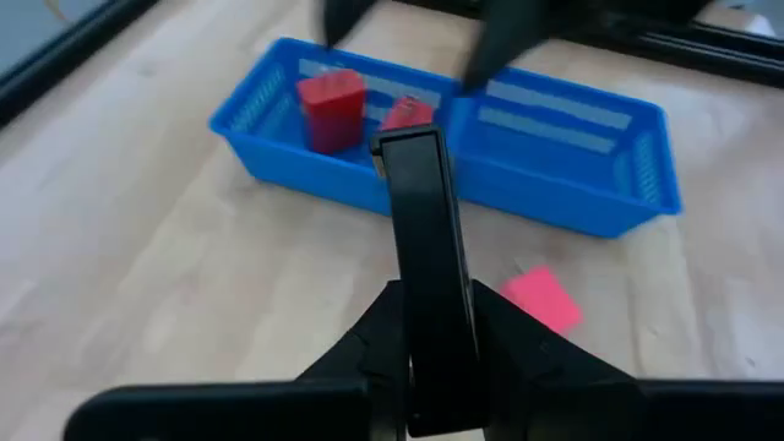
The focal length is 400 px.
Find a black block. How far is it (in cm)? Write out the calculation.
Pixel: (422, 245)
Edges: (403, 283), (467, 274)
Apparent size = √((467 − 403)² + (283 − 274)²) = 65 px
Real size ≈ 1.4 cm
Depth = focal length × real size ÷ apparent size = 400 × 1.4 ÷ 65 = 8.6 cm
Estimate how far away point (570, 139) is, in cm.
34.1
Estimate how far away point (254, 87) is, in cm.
28.5
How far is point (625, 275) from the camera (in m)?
0.285
